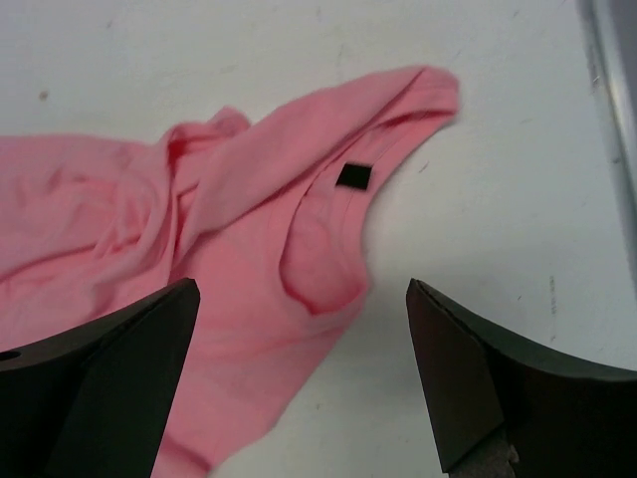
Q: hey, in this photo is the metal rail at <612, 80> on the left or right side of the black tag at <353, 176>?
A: right
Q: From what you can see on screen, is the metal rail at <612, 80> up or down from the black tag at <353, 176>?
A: up
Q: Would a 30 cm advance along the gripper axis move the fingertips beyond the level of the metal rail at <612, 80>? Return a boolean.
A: true
